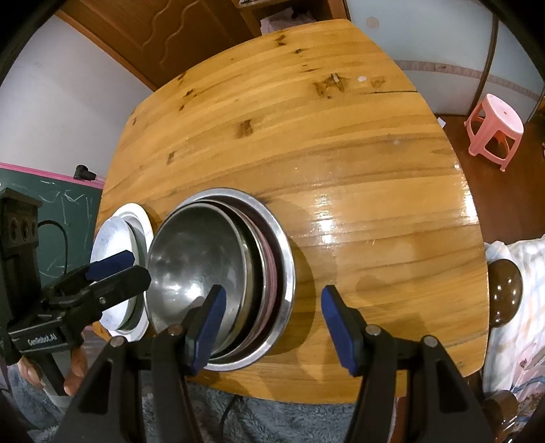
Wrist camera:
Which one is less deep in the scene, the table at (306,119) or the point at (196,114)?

The table at (306,119).

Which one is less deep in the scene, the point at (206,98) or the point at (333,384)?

The point at (333,384).

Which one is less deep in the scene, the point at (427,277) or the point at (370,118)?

The point at (427,277).

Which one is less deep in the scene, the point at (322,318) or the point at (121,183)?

The point at (322,318).

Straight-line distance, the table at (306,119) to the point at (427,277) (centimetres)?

~20.9 centimetres.

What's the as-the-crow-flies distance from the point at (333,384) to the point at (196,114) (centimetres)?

~42.1 centimetres.

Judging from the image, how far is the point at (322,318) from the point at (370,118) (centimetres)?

~21.2 centimetres.

